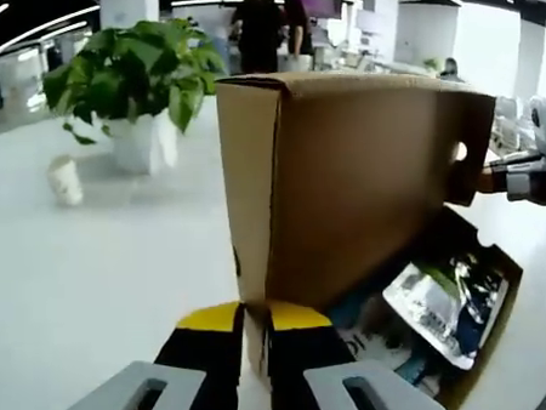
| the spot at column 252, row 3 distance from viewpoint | 79.3 inches |
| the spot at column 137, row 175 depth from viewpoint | 18.3 inches |
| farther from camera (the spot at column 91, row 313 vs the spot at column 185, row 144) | the spot at column 185, row 144 |
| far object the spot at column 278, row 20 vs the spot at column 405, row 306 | the spot at column 278, row 20 |
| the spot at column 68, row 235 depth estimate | 12.5 inches |
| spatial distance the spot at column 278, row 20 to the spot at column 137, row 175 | 101.2 inches |
